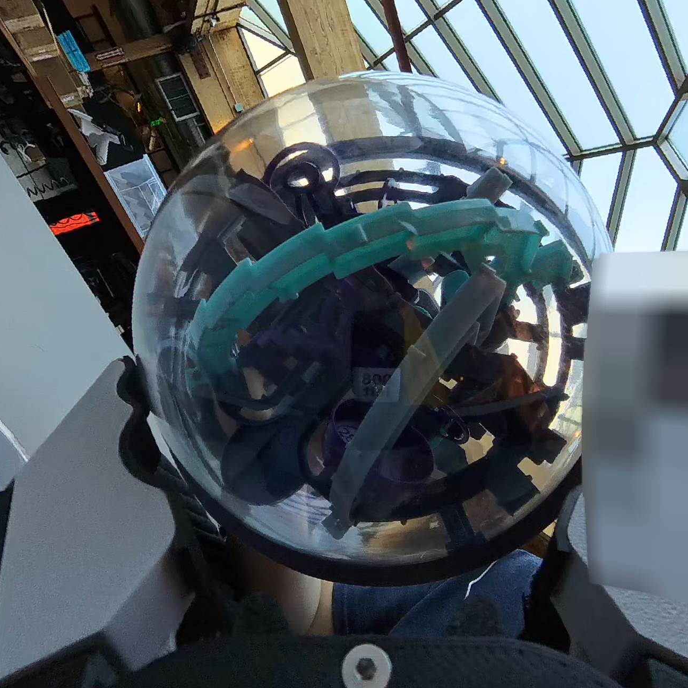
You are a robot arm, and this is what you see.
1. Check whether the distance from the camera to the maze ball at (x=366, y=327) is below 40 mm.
no
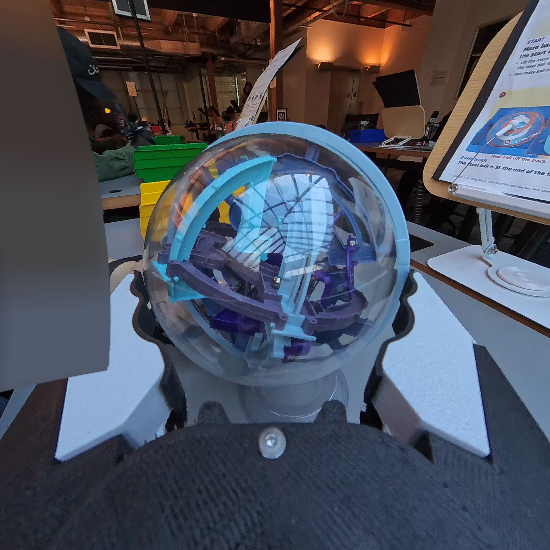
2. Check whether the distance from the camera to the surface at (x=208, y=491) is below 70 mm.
yes
